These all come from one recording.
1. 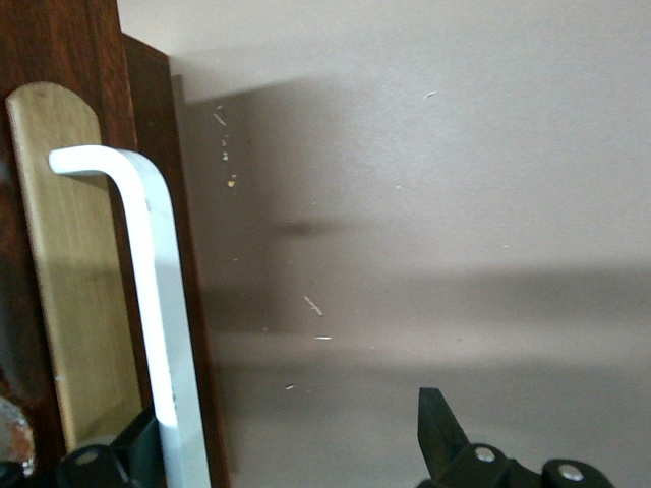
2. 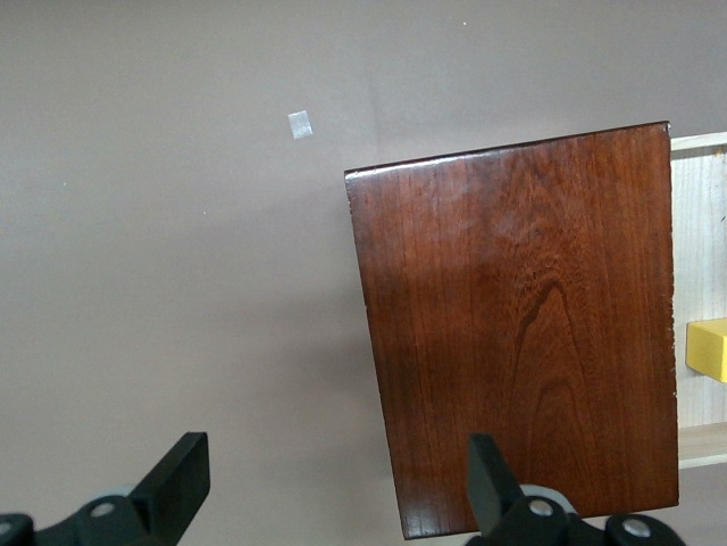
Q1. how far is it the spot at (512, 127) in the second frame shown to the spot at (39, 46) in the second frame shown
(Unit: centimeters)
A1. 59.1 cm

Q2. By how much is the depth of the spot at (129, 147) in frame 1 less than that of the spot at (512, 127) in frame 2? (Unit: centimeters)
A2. 38.9 cm

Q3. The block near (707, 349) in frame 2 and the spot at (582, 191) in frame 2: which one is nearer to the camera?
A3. the spot at (582, 191) in frame 2

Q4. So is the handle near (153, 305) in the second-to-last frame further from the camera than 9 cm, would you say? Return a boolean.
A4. true

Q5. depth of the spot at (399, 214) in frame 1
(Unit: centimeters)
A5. 24.2 cm

